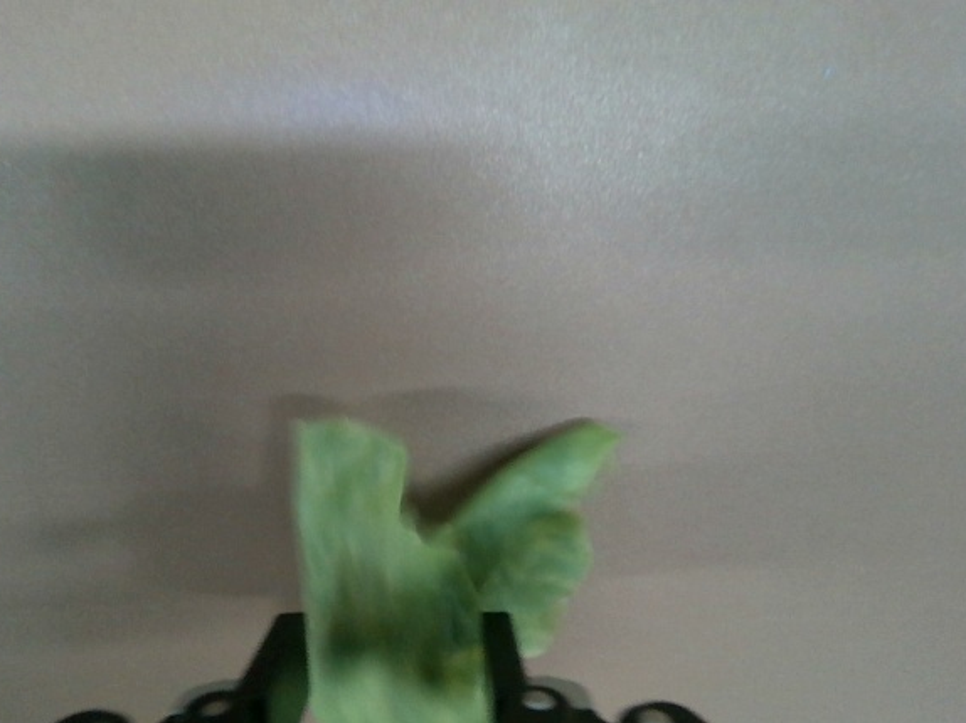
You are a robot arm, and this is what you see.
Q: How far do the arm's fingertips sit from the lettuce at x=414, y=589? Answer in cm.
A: 2 cm.
